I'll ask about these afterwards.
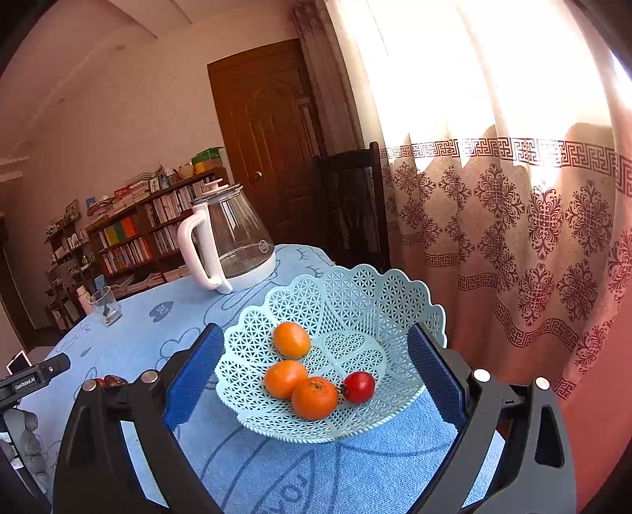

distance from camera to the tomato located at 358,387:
0.174 meters
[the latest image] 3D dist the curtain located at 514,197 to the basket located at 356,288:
0.411 meters
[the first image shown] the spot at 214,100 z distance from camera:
1.611 meters
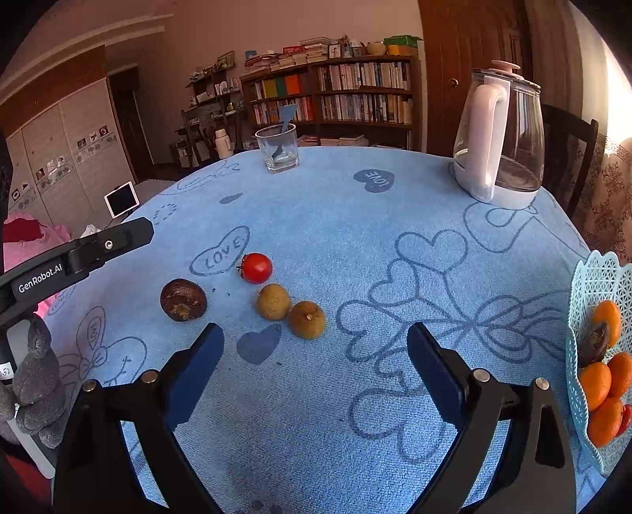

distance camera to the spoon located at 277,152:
0.391 meters
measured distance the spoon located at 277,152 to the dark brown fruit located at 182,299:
0.311 meters
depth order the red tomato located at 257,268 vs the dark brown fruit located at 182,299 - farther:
the red tomato
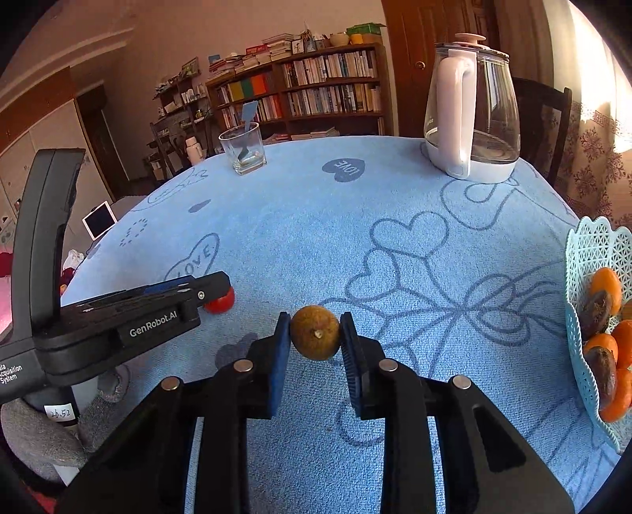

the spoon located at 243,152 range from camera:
0.372 meters
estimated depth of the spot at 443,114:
0.192 meters
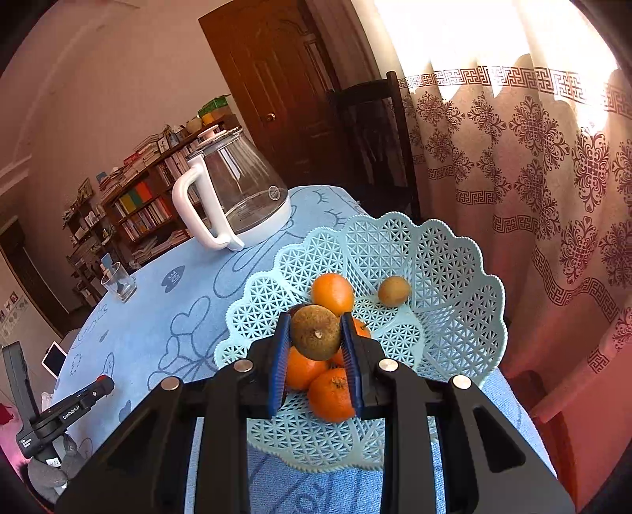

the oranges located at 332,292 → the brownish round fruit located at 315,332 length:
0.099 meters
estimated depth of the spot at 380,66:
0.827 meters
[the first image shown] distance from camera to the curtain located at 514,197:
0.368 meters
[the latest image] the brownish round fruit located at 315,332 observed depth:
0.107 meters
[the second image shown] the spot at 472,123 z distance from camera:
0.189 meters
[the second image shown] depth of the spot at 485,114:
0.169 meters
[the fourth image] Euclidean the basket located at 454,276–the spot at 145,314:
0.463 meters
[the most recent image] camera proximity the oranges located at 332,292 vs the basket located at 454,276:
the basket
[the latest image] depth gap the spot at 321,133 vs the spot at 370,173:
0.486 meters
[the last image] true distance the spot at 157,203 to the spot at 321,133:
1.573 meters
